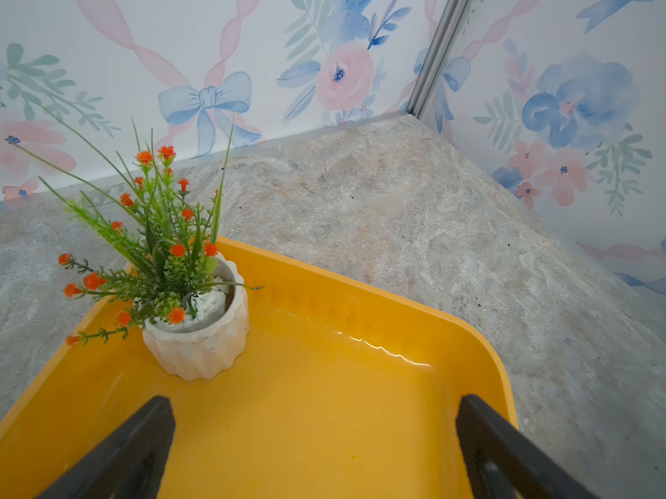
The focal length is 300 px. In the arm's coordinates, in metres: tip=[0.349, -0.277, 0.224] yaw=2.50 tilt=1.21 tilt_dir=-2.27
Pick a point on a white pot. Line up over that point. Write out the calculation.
White pot: at (194, 354)
Spot straight below the gripper: (277, 479)
Gap right in the picture: about -0.076 m
Gap up in the picture: about 0.068 m
Picture right, in the arm's axes = (cos(yaw), sin(yaw)) = (cos(2.50), sin(2.50)) = (-0.801, 0.598)
Picture up, in the arm's axes = (-sin(yaw), cos(yaw)) = (-0.598, -0.801)
Move = gap right * picture right + gap up * picture up = -0.076 * (-0.801, 0.598) + 0.068 * (-0.598, -0.801) = (0.020, -0.100) m
Target = tip + move = (0.349, -0.277) + (0.020, -0.100) = (0.369, -0.377) m
Distance to move = sqrt(0.020^2 + (-0.100)^2) = 0.102 m
Lined up already (within 0.02 m)? 0.102 >= 0.02, so no
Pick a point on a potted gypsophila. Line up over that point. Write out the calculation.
Potted gypsophila: at (182, 284)
Spot straight below the gripper: (277, 479)
Gap right in the picture: about -0.083 m
Gap up in the picture: about 0.094 m
Picture right, in the arm's axes = (cos(yaw), sin(yaw)) = (cos(2.50), sin(2.50)) = (-0.801, 0.598)
Picture up, in the arm's axes = (-sin(yaw), cos(yaw)) = (-0.598, -0.801)
Move = gap right * picture right + gap up * picture up = -0.083 * (-0.801, 0.598) + 0.094 * (-0.598, -0.801) = (0.010, -0.125) m
Target = tip + move = (0.349, -0.277) + (0.010, -0.125) = (0.359, -0.402) m
Distance to move = sqrt(0.010^2 + (-0.125)^2) = 0.125 m
Lined up already (within 0.02 m)? 0.125 >= 0.02, so no
